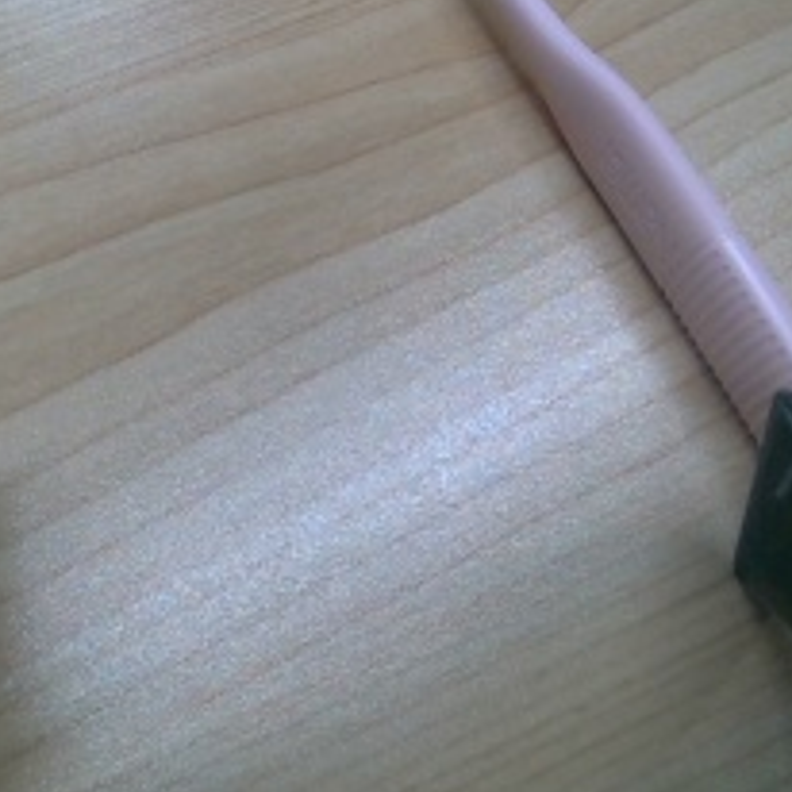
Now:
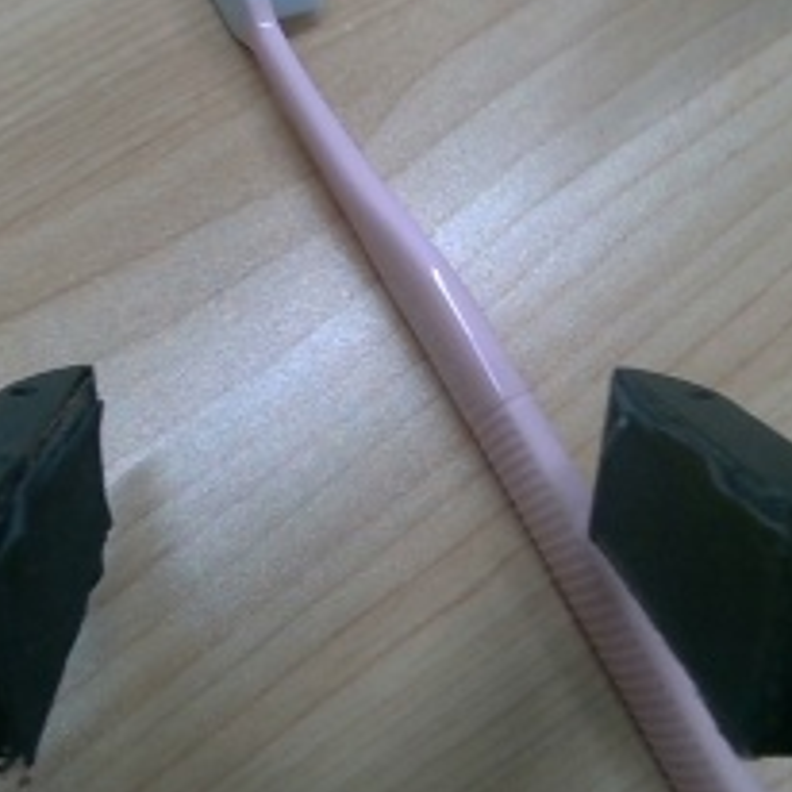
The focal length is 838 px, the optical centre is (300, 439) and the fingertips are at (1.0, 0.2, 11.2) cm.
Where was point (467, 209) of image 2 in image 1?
[701, 71]
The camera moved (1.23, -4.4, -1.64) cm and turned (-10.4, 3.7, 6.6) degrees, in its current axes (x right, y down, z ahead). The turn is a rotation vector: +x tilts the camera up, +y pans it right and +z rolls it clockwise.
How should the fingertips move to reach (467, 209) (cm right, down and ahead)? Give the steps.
Match in image 1: (701, 71)
Lens distortion: small
Without the rotation = (701, 71) rotated by (10.4, -3.7, -6.6) degrees = (619, -160)
Shift in y = -160 - 209 = -369 px
Pixels from centre = -160 - 439 = -599 px
Depth = (focal length · move down - pixels from centre · move ahead) / shift = (838 · (-4.4) - (-599) · (-1.64)) / (-369) = (-3687.2 - 982.36) / (-369) = -4669.56 / (-369) = 12.7 cm
Right of the camera = (x - centre x) · depth / focal length = (467 - 300) · 12.7 / 838 = 2.5 cm
Down from the camera = (y - centre y) · depth / focal length = (209 - 439) · 12.7 / 838 = -3.5 cm
From the fingertips = (right, down, depth) - fingertips = (2.5, -3.5, 12.7) - (1.0, 0.2, 11.2) = (1.5, -3.7, 1.5) cm
Is that point where the fingertips would close? no
